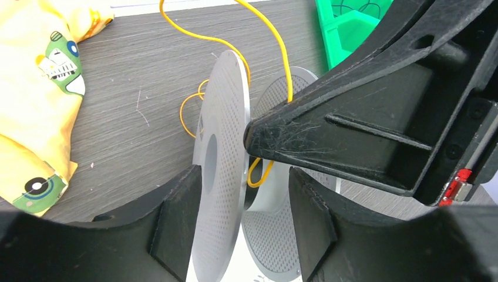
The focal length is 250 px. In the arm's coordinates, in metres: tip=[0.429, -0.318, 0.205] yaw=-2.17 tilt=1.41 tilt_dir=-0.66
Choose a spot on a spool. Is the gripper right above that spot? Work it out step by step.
Spool: at (266, 217)
Where the gripper would land: (244, 172)
Gap right in the picture ≈ 0.050 m
Gap up in the picture ≈ -0.002 m
Picture right, in the arm's axes = (cos(yaw), sin(yaw)) = (cos(-2.17), sin(-2.17)) = (-0.564, -0.826)
Picture up, in the arm's axes = (-sin(yaw), cos(yaw)) = (0.826, -0.564)
Move = gap right * picture right + gap up * picture up = 0.050 * (-0.564, -0.826) + (-0.002) * (0.826, -0.564) = (-0.030, -0.040) m
New position = tip + move = (0.429, -0.318) + (-0.030, -0.040) = (0.399, -0.358) m
Distance to move = sqrt((-0.030)^2 + (-0.040)^2) = 0.050 m
Lined up (within 0.02 m)? 0.050 >= 0.02, so no
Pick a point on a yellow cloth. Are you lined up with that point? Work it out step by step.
Yellow cloth: at (44, 24)
Where the gripper would land: (244, 172)
Gap right in the picture ≈ -0.205 m
Gap up in the picture ≈ 0.203 m
Picture right, in the arm's axes = (cos(yaw), sin(yaw)) = (cos(-2.17), sin(-2.17)) = (-0.564, -0.826)
Picture up, in the arm's axes = (-sin(yaw), cos(yaw)) = (0.826, -0.564)
Move = gap right * picture right + gap up * picture up = -0.205 * (-0.564, -0.826) + 0.203 * (0.826, -0.564) = (0.283, 0.055) m
New position = tip + move = (0.429, -0.318) + (0.283, 0.055) = (0.712, -0.263) m
Distance to move = sqrt(0.283^2 + 0.055^2) = 0.288 m
Lined up (within 0.02 m)? 0.288 >= 0.02, so no
